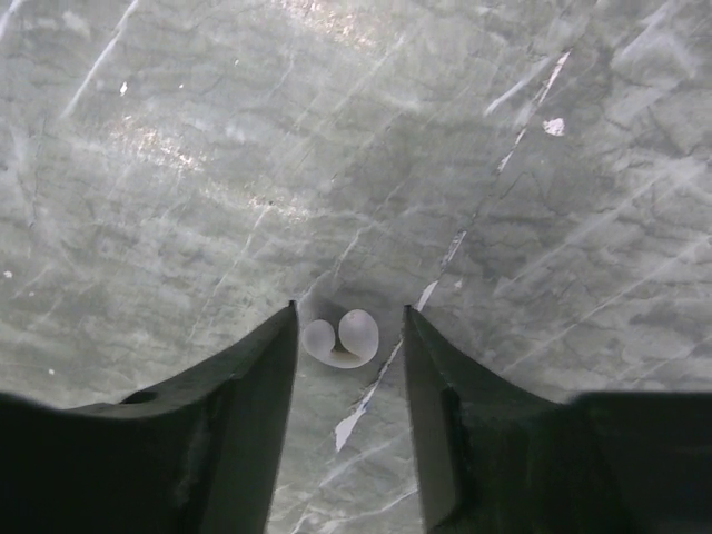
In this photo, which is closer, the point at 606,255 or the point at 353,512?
the point at 606,255

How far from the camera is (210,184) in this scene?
154 mm

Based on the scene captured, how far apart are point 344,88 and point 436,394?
103 mm

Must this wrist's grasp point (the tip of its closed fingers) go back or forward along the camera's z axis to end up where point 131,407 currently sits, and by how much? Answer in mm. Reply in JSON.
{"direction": "back", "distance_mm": 83}

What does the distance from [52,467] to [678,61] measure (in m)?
0.175

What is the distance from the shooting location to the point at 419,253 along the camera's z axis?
157 millimetres

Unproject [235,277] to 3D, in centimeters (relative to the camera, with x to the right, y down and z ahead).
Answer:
(-4.8, 0.5, 16.4)

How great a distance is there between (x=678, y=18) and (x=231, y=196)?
0.151 m

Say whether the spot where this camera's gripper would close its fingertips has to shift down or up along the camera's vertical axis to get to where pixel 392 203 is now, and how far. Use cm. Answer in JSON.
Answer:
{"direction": "up", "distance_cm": 4.0}

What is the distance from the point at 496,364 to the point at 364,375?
5.2 cm

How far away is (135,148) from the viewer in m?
0.151

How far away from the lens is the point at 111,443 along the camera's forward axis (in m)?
0.045

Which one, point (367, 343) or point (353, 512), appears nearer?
point (367, 343)

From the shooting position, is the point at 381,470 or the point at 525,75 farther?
the point at 381,470

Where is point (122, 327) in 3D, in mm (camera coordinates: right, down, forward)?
(-97, 25, 175)

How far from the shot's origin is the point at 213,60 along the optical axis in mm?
141

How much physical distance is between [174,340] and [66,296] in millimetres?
46

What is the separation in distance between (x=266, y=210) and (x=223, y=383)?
0.084 m

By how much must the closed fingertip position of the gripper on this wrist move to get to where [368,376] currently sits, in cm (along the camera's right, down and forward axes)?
(0.7, 2.6, 2.5)

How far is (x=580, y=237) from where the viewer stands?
0.152 meters

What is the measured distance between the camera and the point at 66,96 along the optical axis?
0.147m

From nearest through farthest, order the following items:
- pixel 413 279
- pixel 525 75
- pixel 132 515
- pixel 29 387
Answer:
pixel 132 515, pixel 525 75, pixel 413 279, pixel 29 387

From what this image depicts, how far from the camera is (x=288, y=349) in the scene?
0.409 ft

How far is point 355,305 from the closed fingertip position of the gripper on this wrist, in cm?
1.6

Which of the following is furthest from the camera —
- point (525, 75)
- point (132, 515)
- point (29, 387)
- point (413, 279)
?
point (29, 387)

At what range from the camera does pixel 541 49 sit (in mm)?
134

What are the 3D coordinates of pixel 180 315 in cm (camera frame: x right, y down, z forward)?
(-7.2, 2.0, 17.1)
